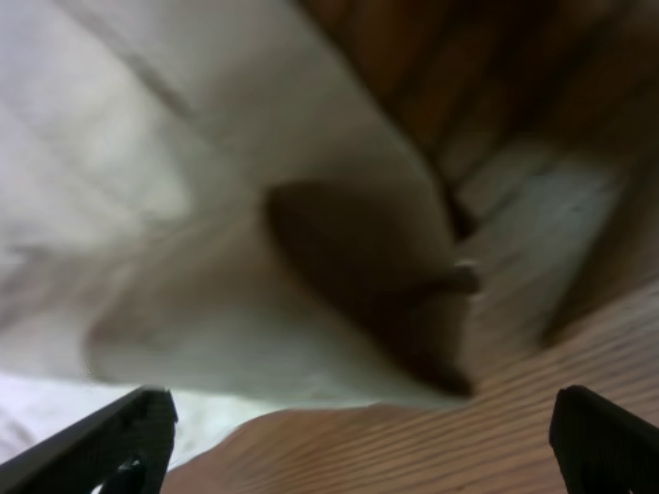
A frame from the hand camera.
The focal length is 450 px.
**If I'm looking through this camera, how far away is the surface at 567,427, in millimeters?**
86 mm

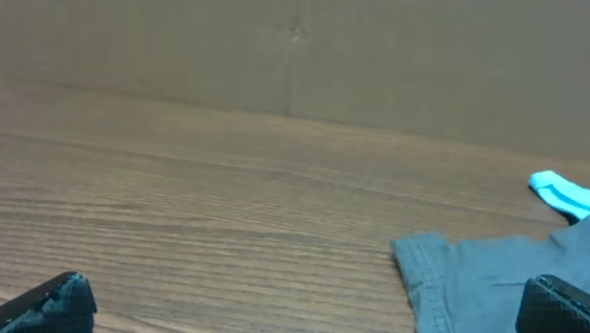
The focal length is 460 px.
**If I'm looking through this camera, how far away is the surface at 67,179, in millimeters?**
468 mm

